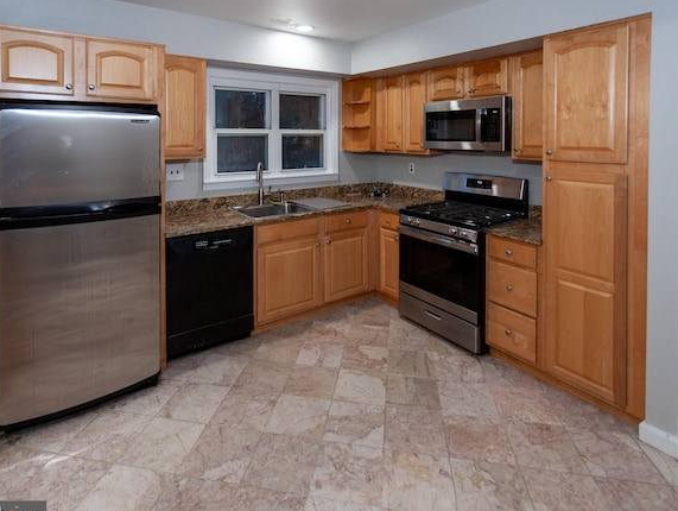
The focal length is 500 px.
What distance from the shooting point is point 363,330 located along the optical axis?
3862 mm

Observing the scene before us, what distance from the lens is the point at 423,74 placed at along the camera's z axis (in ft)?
13.1

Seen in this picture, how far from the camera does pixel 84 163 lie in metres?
2.43

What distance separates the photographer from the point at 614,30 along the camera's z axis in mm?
2390

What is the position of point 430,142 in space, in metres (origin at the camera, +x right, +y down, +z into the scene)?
(0.73, -0.91, 3.94)

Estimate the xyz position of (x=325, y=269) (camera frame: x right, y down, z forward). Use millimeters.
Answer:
(-108, 112, 4088)

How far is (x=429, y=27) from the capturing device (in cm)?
358

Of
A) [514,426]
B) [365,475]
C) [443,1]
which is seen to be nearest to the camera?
[365,475]

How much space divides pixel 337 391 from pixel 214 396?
71 centimetres

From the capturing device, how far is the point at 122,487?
207 centimetres

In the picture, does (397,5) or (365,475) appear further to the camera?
(397,5)

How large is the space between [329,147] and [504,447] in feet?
10.5

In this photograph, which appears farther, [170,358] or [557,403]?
[170,358]

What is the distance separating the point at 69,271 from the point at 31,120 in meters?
0.73

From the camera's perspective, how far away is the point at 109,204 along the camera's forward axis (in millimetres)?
2543

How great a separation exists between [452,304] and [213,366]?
5.52ft

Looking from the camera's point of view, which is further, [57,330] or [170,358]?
[170,358]

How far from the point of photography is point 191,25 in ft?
11.2

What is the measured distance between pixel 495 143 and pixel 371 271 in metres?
1.57

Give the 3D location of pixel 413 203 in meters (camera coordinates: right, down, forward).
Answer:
(0.67, -0.46, 4.43)

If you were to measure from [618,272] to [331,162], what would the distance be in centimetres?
292

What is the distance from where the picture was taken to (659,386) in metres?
2.34

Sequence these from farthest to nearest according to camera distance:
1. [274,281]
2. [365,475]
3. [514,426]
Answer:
1. [274,281]
2. [514,426]
3. [365,475]
